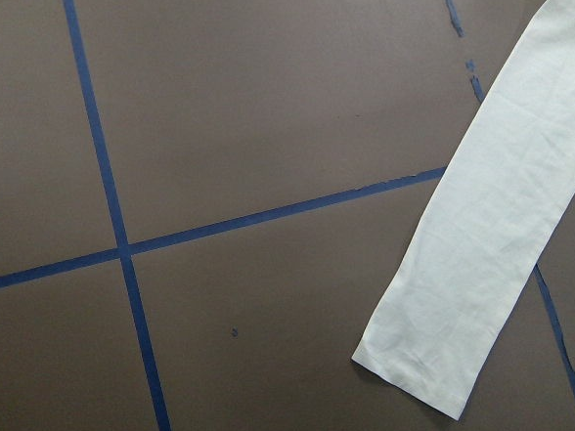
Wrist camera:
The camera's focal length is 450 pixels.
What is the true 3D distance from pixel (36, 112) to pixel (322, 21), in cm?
around 30 cm
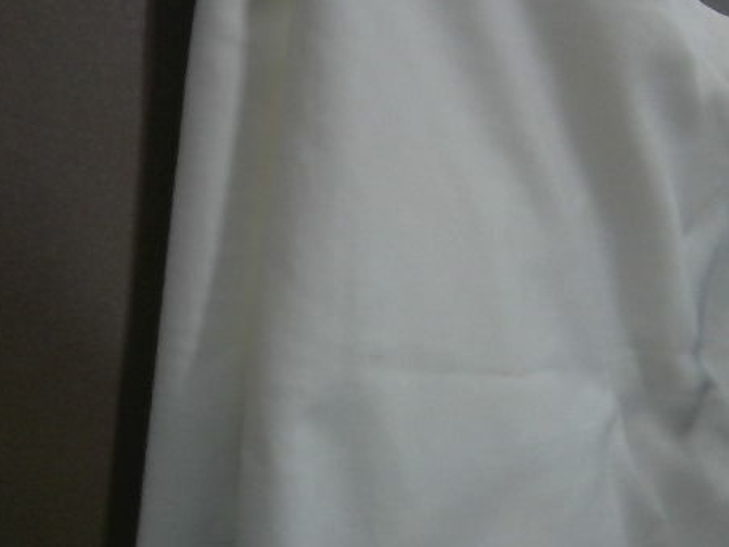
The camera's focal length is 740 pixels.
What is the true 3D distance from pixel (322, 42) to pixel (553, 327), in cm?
around 11 cm
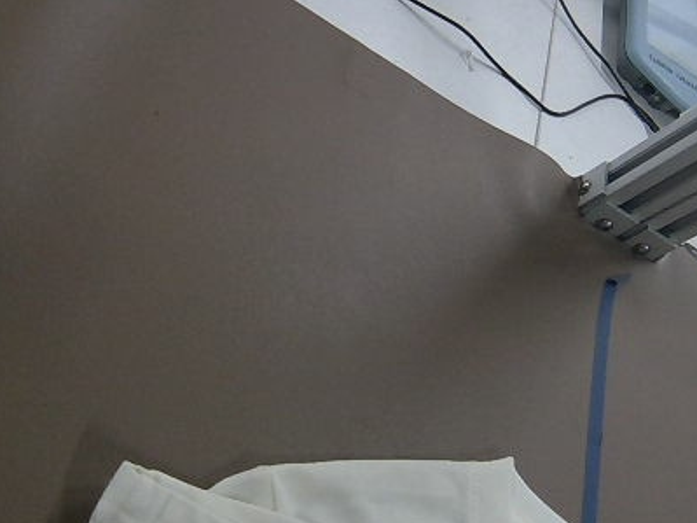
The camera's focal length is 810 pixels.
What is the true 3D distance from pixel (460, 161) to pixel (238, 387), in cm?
around 20 cm
